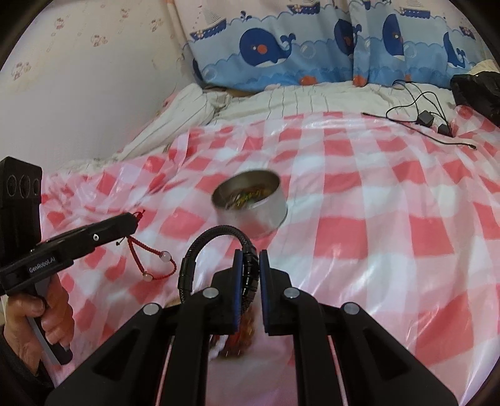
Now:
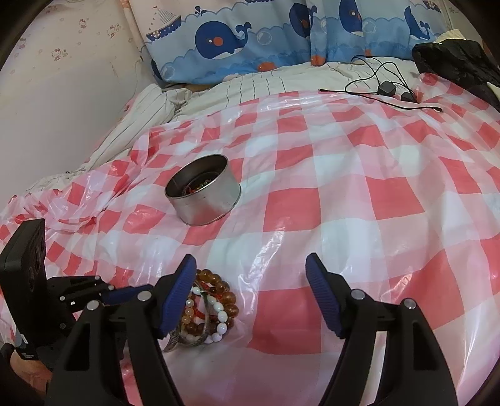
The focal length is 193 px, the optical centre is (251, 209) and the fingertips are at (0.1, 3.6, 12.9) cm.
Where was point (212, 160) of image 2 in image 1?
[264, 176]
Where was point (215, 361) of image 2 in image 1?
[251, 375]
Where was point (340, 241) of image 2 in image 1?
[384, 275]
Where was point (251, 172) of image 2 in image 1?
[299, 192]
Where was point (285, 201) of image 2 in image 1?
[335, 228]
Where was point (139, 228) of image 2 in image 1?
[178, 233]
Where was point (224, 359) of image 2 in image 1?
[262, 374]
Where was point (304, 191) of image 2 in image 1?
[353, 221]
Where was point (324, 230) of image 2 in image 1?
[371, 262]
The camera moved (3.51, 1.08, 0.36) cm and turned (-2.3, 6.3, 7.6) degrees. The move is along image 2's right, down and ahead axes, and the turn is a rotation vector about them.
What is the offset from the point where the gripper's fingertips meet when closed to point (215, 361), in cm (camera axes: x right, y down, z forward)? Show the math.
Same point in image 1: (251, 375)
Lens distortion: too large to triangulate
Estimated depth ≈ 10.9 cm
Right of the camera ≈ -2.7 cm
Down from the camera ≈ 11.4 cm
Offset = (right, down, depth) − fingertips = (-2.7, 11.4, 10.9) − (0.1, 3.6, 12.9) = (-2.8, 7.8, -2.0) cm
Would closing now pinch that exact spot? no
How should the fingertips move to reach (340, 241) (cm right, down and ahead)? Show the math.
Same point in image 1: (384, 275)
Lens distortion: too large to triangulate
Estimated depth ≈ 14.5 cm
Right of the camera ≈ 7.3 cm
Down from the camera ≈ 2.7 cm
Offset = (right, down, depth) − fingertips = (7.3, 2.7, 14.5) − (0.1, 3.6, 12.9) = (7.2, -0.9, 1.6) cm
Would closing now pinch that exact spot? no
